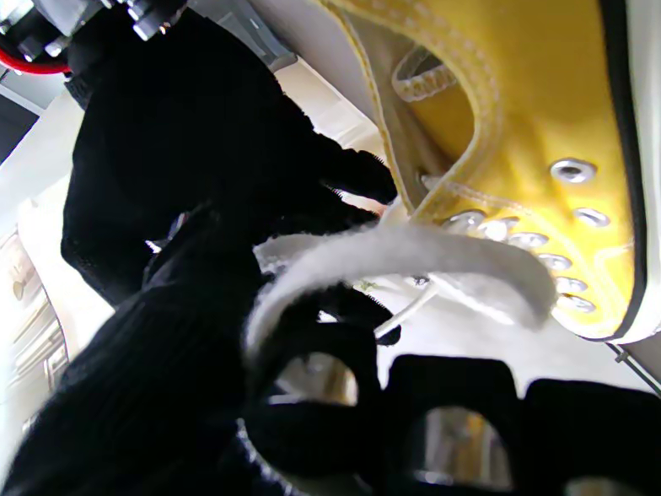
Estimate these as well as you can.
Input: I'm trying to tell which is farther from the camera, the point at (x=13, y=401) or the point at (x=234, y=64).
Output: point at (x=13, y=401)
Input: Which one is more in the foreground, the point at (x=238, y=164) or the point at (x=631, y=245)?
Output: point at (x=631, y=245)
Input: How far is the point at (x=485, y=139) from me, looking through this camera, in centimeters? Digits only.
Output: 9.2
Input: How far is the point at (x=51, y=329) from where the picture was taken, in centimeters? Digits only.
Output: 69.9
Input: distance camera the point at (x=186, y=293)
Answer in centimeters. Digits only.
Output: 10.0
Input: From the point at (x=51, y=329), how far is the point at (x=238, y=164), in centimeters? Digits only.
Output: 66.6
